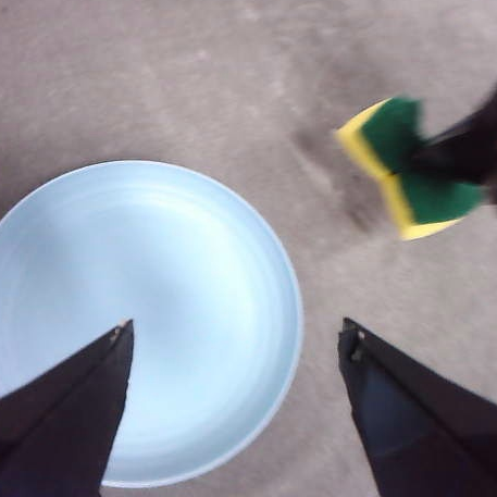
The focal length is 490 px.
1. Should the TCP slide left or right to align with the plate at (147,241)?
left
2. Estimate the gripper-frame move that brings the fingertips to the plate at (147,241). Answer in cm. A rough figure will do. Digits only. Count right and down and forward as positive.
(-6, 5, 21)
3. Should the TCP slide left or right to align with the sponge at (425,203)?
right
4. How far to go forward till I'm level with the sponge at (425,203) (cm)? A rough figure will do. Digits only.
22
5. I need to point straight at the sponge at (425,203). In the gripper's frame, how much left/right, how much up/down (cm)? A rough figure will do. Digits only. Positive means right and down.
(13, 3)
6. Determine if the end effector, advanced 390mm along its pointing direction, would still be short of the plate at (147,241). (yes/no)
no
